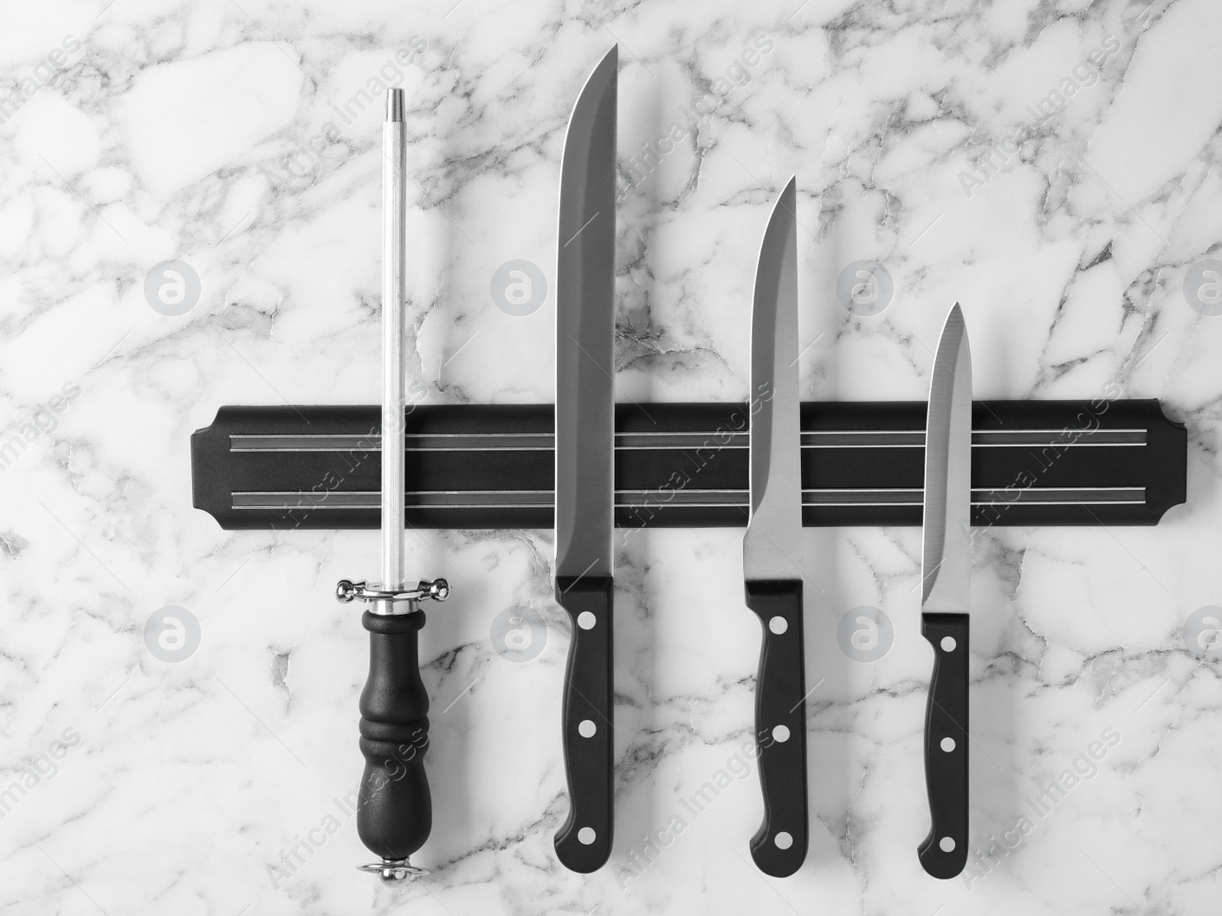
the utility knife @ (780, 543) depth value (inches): 15
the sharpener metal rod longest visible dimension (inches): 7
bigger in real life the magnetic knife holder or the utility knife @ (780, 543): magnetic knife holder
